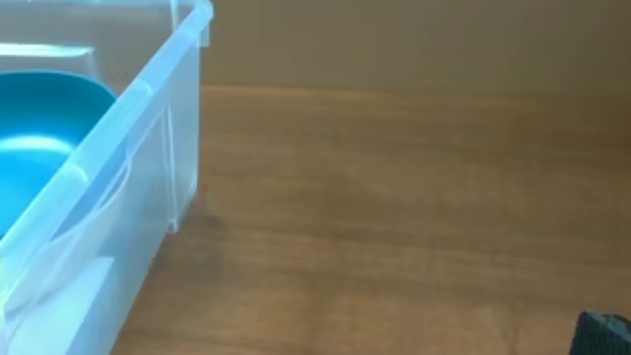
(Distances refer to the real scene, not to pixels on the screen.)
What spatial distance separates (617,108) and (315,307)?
36.5 centimetres

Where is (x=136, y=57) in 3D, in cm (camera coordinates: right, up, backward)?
(-12.5, 8.4, -44.7)

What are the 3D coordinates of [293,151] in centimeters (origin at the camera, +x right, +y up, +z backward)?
(-1.8, 2.2, -52.2)

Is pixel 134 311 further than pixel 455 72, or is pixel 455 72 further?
pixel 455 72

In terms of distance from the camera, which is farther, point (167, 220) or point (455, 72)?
point (455, 72)

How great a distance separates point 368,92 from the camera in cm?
61.6

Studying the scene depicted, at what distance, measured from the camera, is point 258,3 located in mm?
593

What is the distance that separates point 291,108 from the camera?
0.586 meters

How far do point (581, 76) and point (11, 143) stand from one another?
0.487 metres

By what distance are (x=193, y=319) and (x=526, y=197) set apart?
24.4 cm

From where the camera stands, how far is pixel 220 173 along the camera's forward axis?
49.4 centimetres

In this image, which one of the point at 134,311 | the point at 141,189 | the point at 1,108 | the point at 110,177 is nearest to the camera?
the point at 110,177

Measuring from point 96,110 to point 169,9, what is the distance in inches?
3.34

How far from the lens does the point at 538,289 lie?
1.282 ft

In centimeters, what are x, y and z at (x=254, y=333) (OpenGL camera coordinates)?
(-3.3, -8.2, -35.9)

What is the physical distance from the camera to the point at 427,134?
1.794 ft

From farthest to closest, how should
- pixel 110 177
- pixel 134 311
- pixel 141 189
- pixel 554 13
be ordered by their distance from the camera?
pixel 554 13 → pixel 134 311 → pixel 141 189 → pixel 110 177

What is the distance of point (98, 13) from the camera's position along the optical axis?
1.448 feet

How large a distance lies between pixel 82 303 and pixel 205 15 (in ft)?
0.669

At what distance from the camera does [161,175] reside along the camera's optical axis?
1.263 feet

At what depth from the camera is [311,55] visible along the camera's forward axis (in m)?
0.617

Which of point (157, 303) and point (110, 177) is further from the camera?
point (157, 303)

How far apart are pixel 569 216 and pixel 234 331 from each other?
0.238 m
